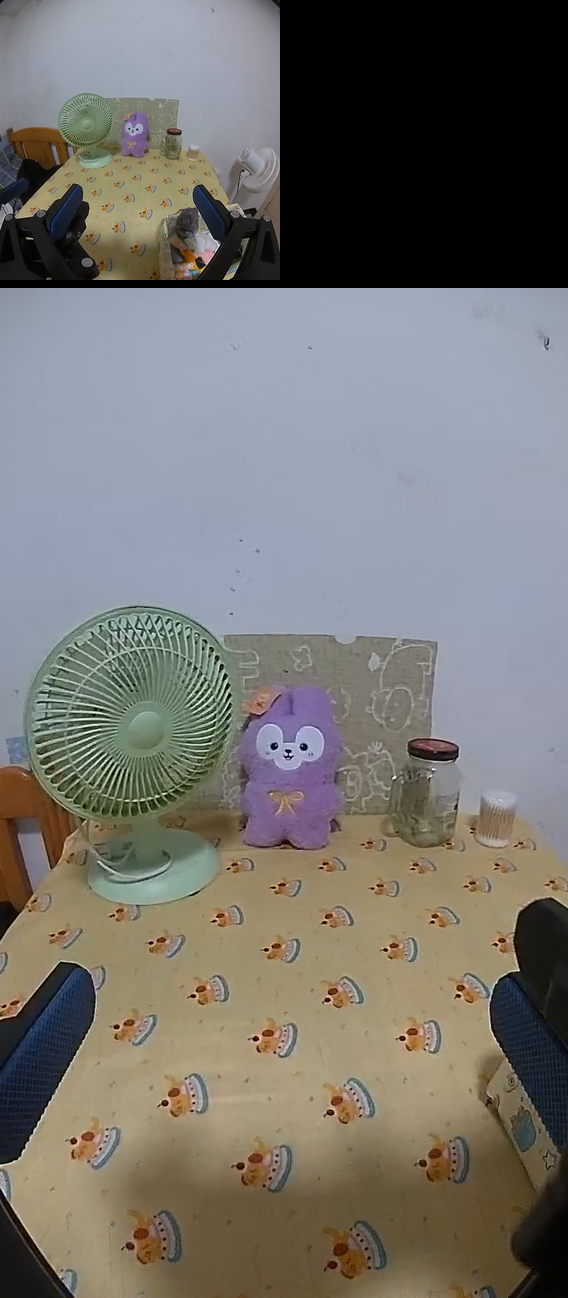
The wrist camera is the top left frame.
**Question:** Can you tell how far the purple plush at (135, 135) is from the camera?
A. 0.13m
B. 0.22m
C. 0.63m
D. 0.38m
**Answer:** C. 0.63m

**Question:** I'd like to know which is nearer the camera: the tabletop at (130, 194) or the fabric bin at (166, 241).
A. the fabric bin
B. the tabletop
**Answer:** A. the fabric bin

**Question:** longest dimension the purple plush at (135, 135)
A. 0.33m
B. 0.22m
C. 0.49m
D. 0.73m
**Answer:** B. 0.22m

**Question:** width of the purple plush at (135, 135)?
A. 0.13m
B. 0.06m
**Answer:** A. 0.13m

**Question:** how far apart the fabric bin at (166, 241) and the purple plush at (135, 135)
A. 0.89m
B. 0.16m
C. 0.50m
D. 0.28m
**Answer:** C. 0.50m

